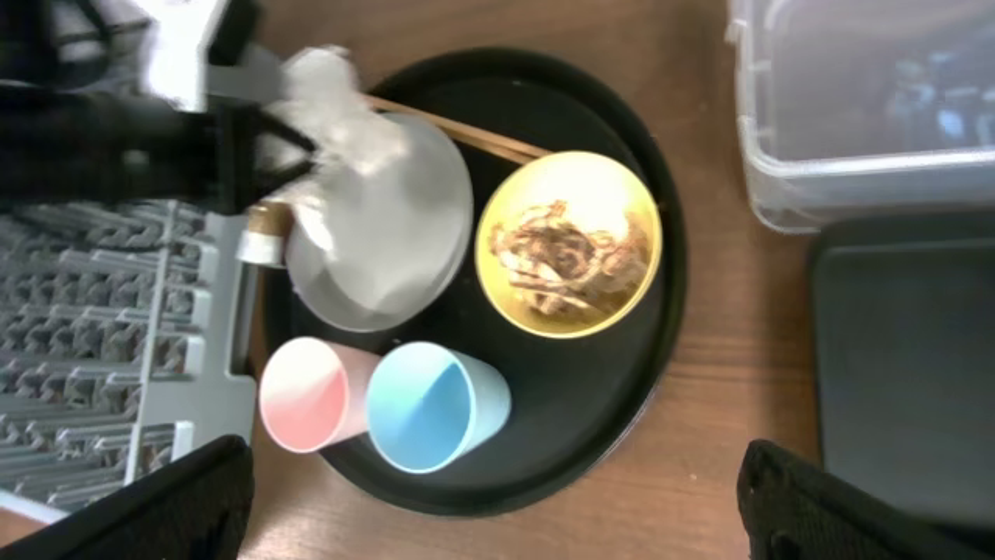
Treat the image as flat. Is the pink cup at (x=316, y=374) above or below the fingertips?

above

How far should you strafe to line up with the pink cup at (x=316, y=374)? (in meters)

0.132 m left

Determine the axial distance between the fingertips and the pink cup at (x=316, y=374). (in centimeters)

about 23.5 cm

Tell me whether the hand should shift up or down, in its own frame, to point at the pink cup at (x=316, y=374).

down

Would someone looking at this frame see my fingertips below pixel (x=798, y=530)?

no

